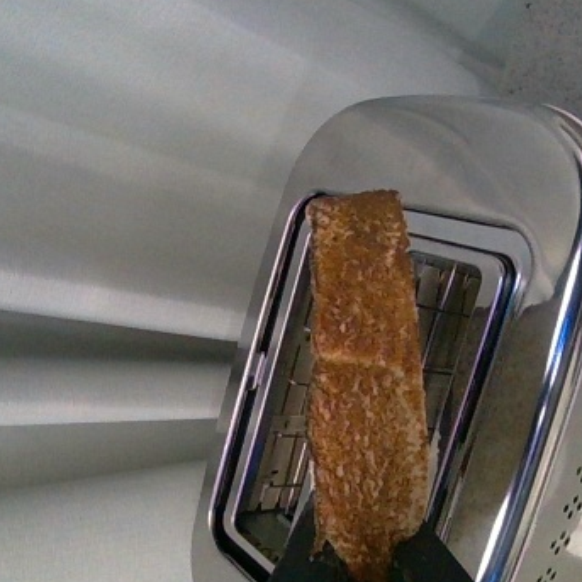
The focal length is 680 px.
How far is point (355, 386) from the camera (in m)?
0.083
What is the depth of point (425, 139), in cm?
24.5
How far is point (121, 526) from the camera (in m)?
0.360
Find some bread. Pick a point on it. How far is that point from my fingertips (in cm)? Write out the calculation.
Where the fingertips would meet: at (332, 494), depth ≈ 10.0 cm
Bread: at (367, 401), depth ≈ 8.2 cm
Forward = object depth - fingertip depth = 8.2 - 10.0 = -1.8 cm
Right of the fingertips ≈ 0.3 cm
Down from the fingertips ≈ -1.5 cm
Distance = sqrt(forward^2 + right^2 + down^2) = sqrt((-1.8)^2 + 0.3^2 + (-1.5)^2) = 2.4 cm
